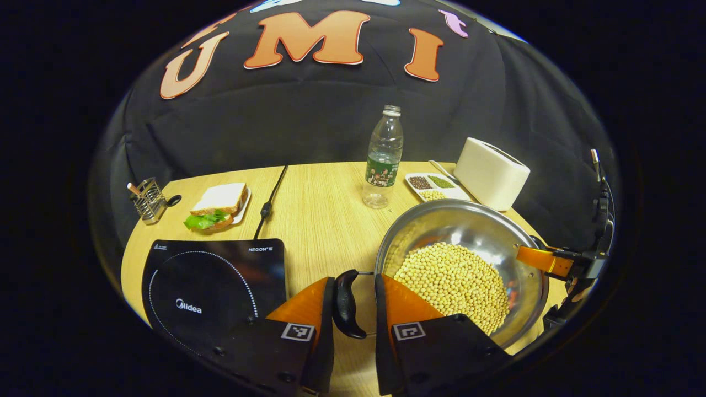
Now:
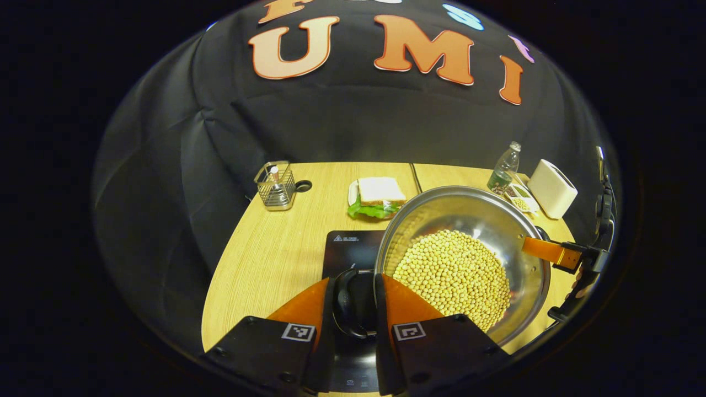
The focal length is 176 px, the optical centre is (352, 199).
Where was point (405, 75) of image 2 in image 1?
[278, 69]
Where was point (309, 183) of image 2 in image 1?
[179, 197]
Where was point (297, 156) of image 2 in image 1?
[188, 170]
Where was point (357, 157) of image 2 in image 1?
[236, 166]
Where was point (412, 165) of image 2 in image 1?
[287, 167]
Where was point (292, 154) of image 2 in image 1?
[185, 168]
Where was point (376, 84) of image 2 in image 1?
[245, 84]
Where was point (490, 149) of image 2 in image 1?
hidden
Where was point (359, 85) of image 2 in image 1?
[229, 89]
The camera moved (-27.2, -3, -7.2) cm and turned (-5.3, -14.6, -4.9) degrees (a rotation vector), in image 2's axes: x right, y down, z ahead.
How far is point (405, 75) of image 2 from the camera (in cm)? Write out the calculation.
Match in image 1: (278, 69)
Lens distortion: too large to triangulate
Depth ≈ 41.6 cm
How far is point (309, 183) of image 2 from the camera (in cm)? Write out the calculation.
Match in image 1: (179, 197)
Lens distortion: too large to triangulate
Depth ≈ 52.1 cm
